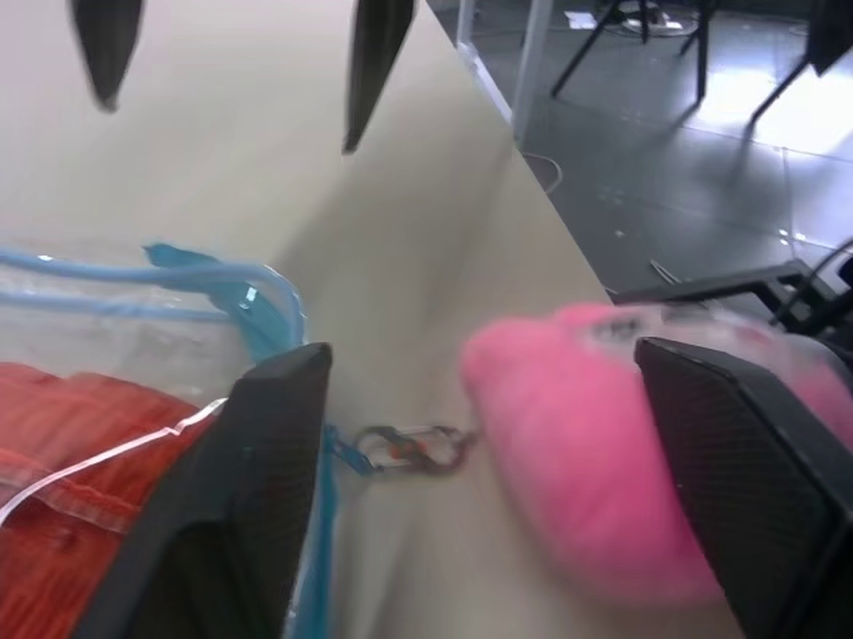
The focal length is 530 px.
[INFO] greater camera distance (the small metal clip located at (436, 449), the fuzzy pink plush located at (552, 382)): The small metal clip
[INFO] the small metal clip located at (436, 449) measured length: 1.2 in
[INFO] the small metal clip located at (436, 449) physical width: 0.4 in
